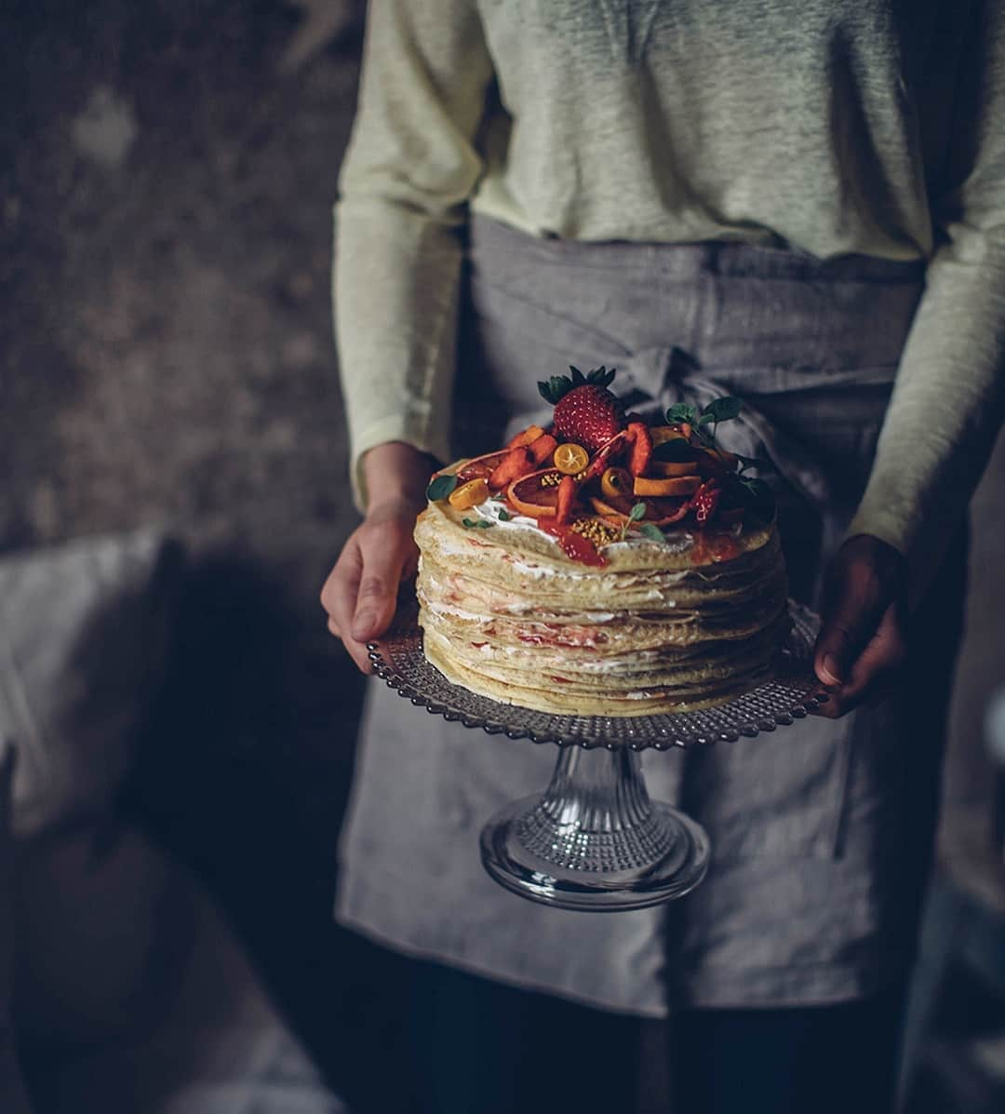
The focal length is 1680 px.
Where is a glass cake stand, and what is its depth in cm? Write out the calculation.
Location: (600, 775)
Opposite edges: (377, 672), (805, 716)
Span in the image = sqrt((805 - 377)^2 + (716 - 672)^2) = 430 px
Actual span ≈ 26.1 cm
Distance = focal length * actual span / span in the image = 1680 * 26.1 / 430 = 102.0 cm
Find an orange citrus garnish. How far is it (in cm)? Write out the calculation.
Location: (667, 486)
Opposite edges: (633, 487), (701, 484)
Span in the image = sqrt((701 - 633)^2 + (487 - 484)^2) = 68 px
Actual span ≈ 3.8 cm
Distance = focal length * actual span / span in the image = 1680 * 3.8 / 68 = 93.9 cm
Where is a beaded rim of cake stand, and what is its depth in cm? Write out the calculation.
Location: (597, 728)
Opposite edges: (377, 674), (818, 704)
Span in the image = sqrt((818 - 377)^2 + (704 - 674)^2) = 442 px
Actual span ≈ 24.8 cm
Distance = focal length * actual span / span in the image = 1680 * 24.8 / 442 = 94.3 cm
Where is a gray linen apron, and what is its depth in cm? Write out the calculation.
Location: (749, 796)
Opposite edges: (649, 1013), (716, 244)
Span in the image = sqrt((716 - 649)^2 + (1013 - 244)^2) = 772 px
Actual span ≈ 53.9 cm
Distance = focal length * actual span / span in the image = 1680 * 53.9 / 772 = 117.3 cm
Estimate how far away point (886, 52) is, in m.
0.99
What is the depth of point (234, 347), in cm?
154.7
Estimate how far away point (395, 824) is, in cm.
127.2
